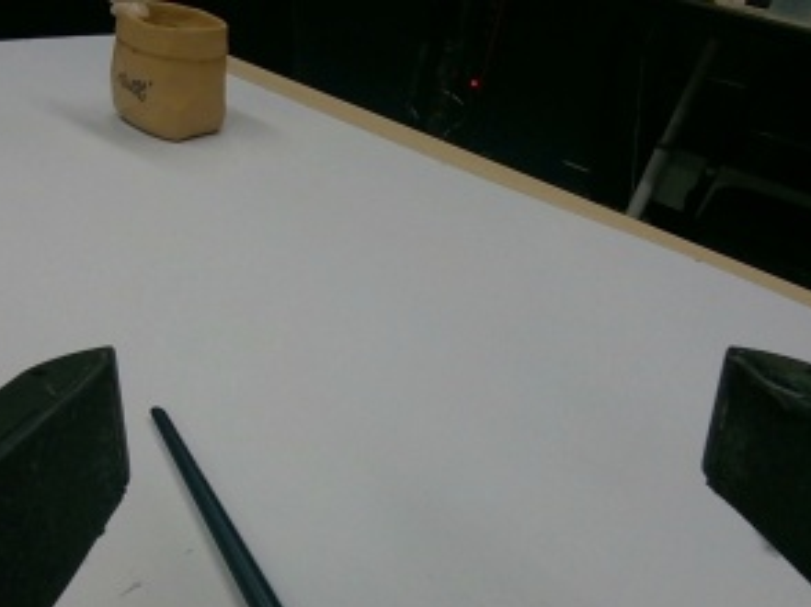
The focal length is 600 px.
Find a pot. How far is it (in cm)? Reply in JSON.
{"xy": [166, 73], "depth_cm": 40.1}
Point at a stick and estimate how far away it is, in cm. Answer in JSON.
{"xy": [230, 539], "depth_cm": 18.2}
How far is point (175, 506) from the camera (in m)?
0.20
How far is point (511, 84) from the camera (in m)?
1.90
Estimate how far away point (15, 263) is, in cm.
28.5
